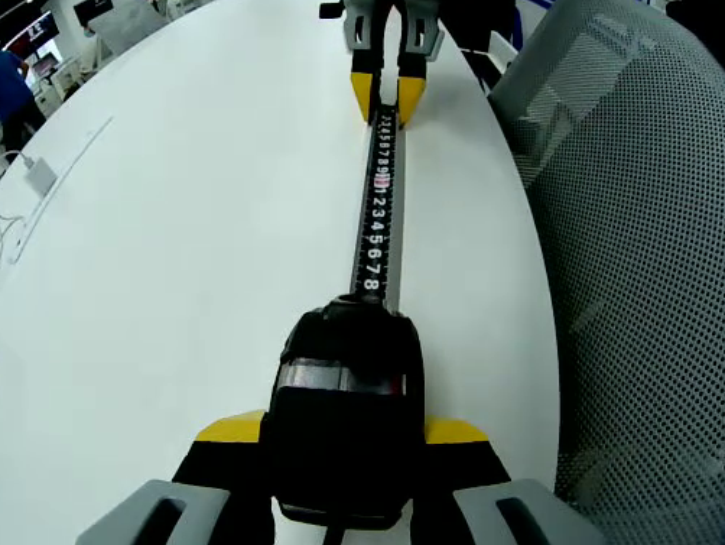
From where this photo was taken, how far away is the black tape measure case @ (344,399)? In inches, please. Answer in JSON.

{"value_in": 3.1}

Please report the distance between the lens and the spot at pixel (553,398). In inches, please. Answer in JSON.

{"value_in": 5.6}

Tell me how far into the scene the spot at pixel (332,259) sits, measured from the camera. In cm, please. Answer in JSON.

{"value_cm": 19.1}

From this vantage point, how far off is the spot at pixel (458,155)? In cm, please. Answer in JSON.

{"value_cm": 23.6}

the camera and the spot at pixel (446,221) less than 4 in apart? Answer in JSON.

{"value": false}

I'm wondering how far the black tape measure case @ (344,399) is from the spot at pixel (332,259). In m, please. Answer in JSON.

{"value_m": 0.120}

